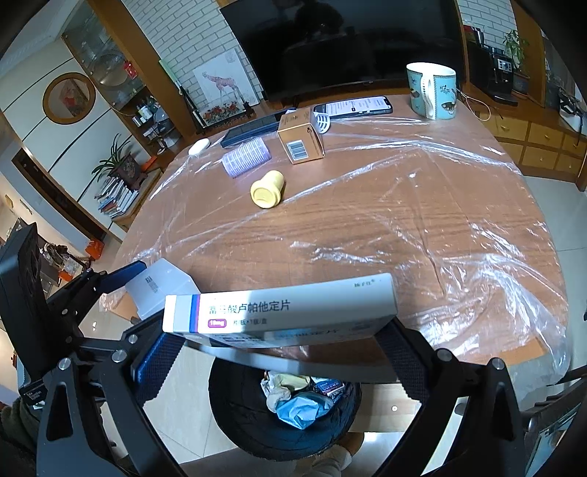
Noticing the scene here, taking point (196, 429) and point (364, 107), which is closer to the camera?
point (364, 107)

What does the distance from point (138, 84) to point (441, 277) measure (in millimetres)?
2162

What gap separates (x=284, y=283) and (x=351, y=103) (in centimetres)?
35.2

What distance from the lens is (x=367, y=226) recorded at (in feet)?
0.677

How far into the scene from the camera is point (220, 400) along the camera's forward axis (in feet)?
0.980

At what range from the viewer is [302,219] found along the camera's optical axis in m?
0.242

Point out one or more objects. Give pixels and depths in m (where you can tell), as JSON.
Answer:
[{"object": "black-lined round trash bin", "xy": [234, 407], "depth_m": 0.314}, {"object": "lit screen", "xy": [354, 105], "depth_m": 0.334}, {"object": "flat white cardboard medicine carton", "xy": [281, 308], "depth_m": 0.078}, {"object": "wrinkled clear plastic sheet", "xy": [458, 257]}]

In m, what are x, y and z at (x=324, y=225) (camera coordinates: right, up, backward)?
(0.043, 0.022, -0.227)

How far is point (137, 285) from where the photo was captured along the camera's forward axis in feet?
0.583

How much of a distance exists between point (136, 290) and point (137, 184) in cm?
173.8

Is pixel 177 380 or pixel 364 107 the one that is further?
pixel 177 380

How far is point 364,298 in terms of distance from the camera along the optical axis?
7.4 cm

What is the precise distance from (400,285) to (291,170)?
20.8 cm

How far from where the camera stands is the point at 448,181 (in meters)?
0.194

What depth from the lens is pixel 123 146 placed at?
4.894 feet

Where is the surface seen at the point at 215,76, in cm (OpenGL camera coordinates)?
(-51.8, 131.8, -131.9)

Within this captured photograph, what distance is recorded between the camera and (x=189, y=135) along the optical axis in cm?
161.9

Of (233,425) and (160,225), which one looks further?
(160,225)
